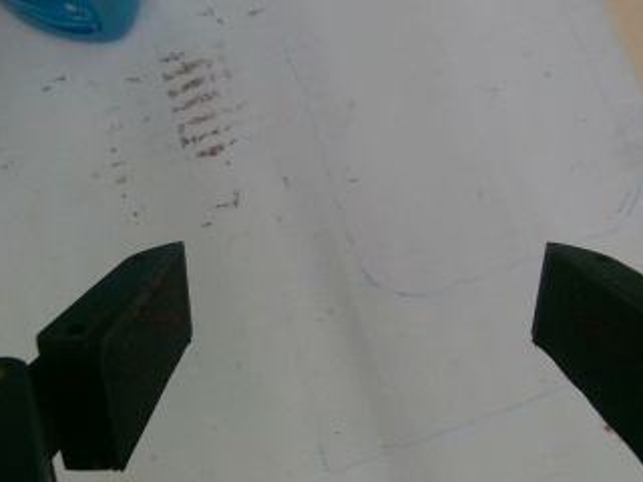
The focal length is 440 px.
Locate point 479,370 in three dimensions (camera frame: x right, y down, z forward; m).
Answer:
(0.088, 0.072, 0.243)

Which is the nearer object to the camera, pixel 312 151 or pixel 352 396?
pixel 352 396

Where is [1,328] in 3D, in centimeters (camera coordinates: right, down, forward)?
(-17.7, 4.8, 23.9)

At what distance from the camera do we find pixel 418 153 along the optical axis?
26.2 cm

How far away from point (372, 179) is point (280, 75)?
0.09m

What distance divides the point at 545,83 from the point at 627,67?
0.185ft

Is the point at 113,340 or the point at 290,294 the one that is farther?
the point at 290,294

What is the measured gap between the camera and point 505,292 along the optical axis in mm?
250

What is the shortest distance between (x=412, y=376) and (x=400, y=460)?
4.5cm

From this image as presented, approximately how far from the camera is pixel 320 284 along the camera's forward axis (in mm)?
248

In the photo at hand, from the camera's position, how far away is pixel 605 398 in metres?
0.08

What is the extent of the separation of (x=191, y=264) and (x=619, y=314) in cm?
21.4

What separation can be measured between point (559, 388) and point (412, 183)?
141 mm

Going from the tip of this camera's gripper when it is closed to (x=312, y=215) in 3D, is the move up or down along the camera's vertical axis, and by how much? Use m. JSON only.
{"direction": "up", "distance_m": 0.021}

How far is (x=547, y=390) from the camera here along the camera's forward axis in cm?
24.2

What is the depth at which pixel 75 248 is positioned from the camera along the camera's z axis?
247 mm

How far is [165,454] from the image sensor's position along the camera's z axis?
0.758ft

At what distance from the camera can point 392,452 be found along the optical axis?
9.23 inches

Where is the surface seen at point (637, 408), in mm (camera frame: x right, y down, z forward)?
(51, 27, 70)

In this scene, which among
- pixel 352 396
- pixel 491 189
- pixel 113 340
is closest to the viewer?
pixel 113 340

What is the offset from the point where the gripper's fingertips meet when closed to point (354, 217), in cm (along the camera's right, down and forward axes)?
(1.1, -2.0, 14.2)

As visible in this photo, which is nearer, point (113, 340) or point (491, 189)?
point (113, 340)

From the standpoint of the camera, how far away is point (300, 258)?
0.820 ft

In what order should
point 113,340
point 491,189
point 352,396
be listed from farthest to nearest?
point 491,189 → point 352,396 → point 113,340

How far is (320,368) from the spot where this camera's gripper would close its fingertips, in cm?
14.3

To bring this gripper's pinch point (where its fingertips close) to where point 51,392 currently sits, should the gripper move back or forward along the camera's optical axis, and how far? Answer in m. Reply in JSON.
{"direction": "back", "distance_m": 0.048}

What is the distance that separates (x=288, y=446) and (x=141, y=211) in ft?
0.51
